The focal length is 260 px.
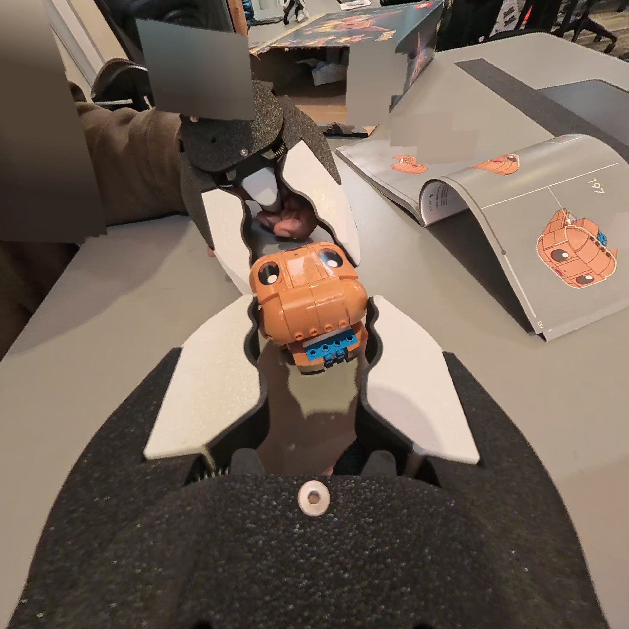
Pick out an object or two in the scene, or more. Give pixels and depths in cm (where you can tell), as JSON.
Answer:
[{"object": "open instruction booklet", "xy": [510, 221], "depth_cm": 18.3}, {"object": "opened lego box", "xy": [340, 44]}, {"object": "grey table", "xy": [119, 306], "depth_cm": 24.5}]

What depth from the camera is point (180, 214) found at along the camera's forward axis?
0.324 m

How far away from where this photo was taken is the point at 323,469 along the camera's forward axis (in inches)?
5.82

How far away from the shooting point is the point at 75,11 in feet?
6.890

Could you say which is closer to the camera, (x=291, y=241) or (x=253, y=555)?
(x=253, y=555)

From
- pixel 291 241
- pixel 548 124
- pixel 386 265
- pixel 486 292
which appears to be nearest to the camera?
pixel 486 292

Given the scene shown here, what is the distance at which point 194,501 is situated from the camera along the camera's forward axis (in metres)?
0.049

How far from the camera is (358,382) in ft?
0.568

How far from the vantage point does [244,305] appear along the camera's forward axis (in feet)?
0.375

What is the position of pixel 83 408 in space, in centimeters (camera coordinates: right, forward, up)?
(-16.6, 19.0, -6.8)

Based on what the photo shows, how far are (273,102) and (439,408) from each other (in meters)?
0.208

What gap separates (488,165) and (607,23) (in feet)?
16.691

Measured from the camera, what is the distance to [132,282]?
26.2 cm

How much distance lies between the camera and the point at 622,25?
2.804 metres

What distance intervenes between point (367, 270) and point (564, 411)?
0.155 meters

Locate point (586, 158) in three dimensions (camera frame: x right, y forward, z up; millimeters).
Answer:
(203, 196, 116)

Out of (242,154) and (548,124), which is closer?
(242,154)

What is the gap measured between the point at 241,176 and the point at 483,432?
208mm
